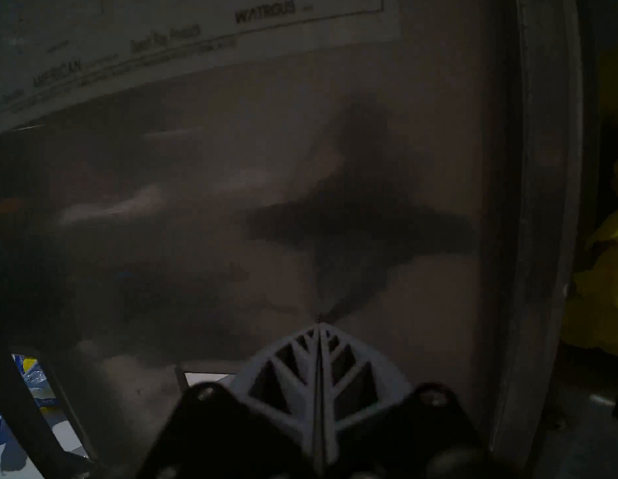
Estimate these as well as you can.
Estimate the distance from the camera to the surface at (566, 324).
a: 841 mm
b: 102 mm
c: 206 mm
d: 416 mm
b
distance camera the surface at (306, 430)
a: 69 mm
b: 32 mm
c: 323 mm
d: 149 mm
a
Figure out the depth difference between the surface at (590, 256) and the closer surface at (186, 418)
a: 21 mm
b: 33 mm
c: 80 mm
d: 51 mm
a
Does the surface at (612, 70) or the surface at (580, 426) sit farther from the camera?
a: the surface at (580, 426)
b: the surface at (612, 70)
a
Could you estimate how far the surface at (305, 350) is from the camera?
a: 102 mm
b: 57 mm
a
